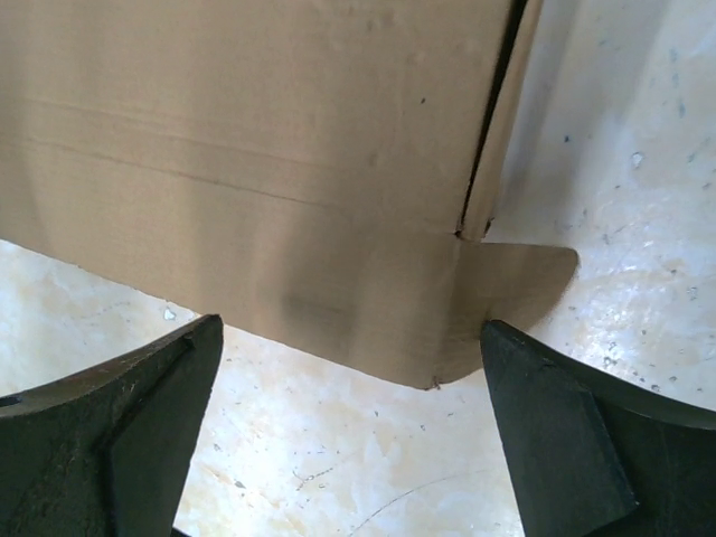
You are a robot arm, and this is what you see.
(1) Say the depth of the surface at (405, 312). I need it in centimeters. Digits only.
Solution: 14.5
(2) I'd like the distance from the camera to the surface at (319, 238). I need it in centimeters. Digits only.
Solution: 14.7
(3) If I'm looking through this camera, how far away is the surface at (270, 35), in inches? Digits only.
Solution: 5.5
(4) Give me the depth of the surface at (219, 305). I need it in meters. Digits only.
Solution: 0.170
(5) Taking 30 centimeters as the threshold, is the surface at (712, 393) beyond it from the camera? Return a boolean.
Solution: false
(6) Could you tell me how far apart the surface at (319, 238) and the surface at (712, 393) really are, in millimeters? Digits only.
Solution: 168
